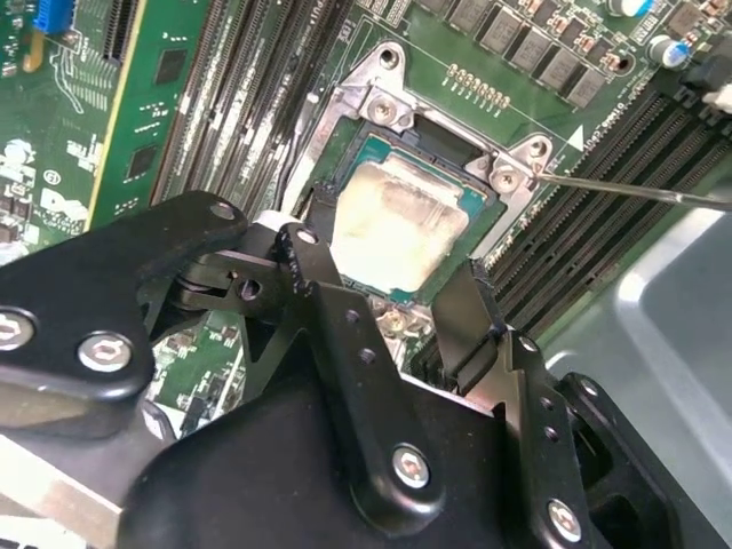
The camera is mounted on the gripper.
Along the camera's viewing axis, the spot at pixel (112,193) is 12.7 cm out.
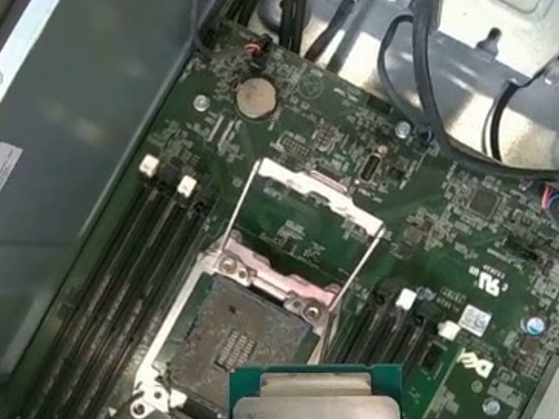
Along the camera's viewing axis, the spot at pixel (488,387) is 29.3 cm out.
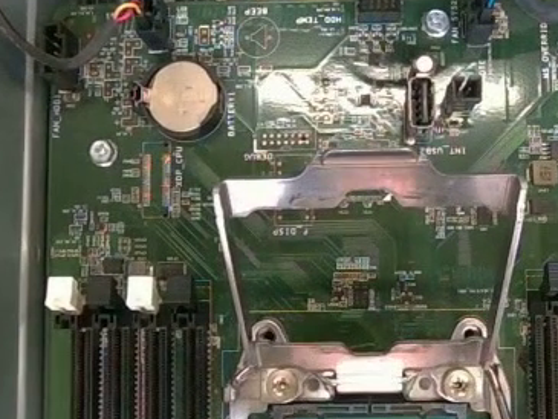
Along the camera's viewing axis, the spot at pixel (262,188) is 16.9 cm out.
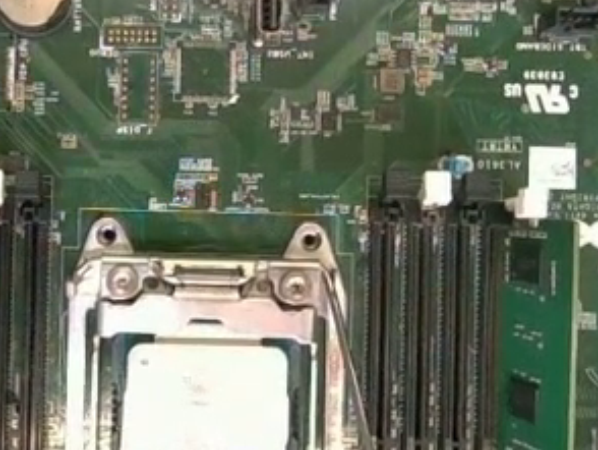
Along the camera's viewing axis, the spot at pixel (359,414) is 22.7 cm out.
